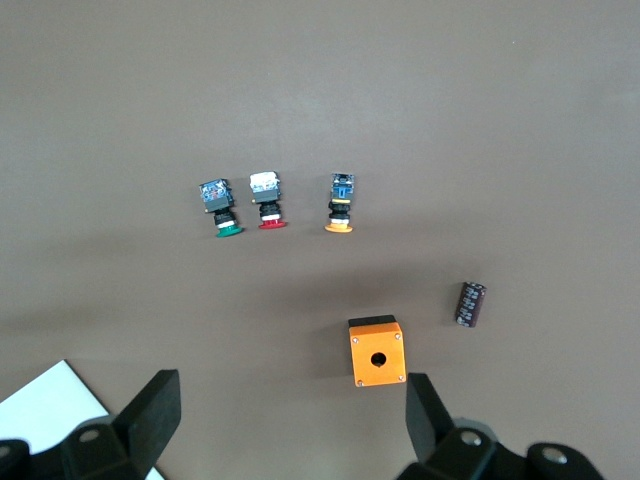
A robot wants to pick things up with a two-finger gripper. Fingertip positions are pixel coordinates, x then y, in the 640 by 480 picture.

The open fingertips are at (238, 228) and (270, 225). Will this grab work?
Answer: No

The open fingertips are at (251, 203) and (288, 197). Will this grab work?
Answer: Yes

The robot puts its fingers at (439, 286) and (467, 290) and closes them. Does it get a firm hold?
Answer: No

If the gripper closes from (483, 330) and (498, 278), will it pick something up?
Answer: No

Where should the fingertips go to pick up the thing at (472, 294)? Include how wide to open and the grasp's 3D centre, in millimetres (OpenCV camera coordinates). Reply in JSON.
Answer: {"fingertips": [[463, 328], [475, 275]], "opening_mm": 85, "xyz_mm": [220, 91, 580]}

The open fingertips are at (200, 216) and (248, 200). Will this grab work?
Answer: Yes

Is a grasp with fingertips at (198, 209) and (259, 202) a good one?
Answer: No

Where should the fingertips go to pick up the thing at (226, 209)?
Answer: [[205, 213], [242, 201]]

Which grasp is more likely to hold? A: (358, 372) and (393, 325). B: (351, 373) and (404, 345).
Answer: B

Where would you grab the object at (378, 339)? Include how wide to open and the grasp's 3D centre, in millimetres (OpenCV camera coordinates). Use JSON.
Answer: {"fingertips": [[345, 352], [406, 346]], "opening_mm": 90, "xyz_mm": [78, 159, 568]}

